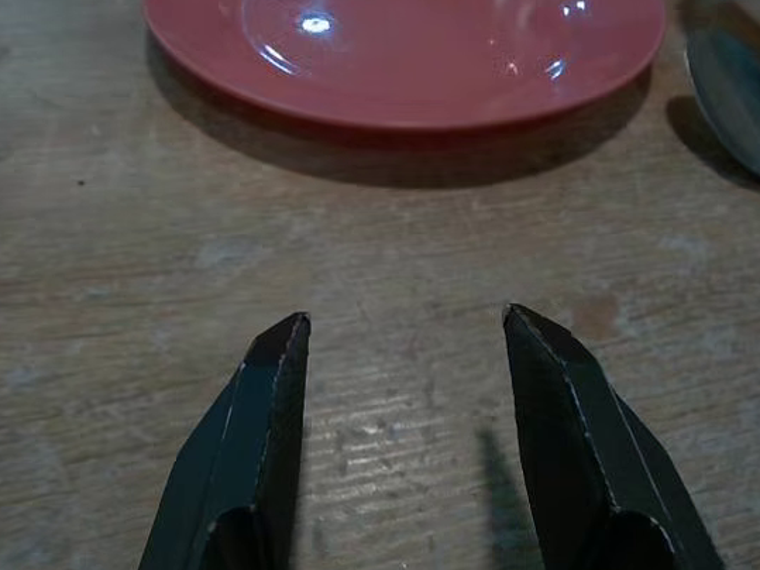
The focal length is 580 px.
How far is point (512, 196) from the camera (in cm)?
17.5
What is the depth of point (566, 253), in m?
0.161
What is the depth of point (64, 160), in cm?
18.1
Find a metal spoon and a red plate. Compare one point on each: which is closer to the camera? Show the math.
Metal spoon: pixel (753, 113), depth ≈ 17.9 cm
Red plate: pixel (420, 24), depth ≈ 23.2 cm
Depths: 17.9 < 23.2
Answer: metal spoon
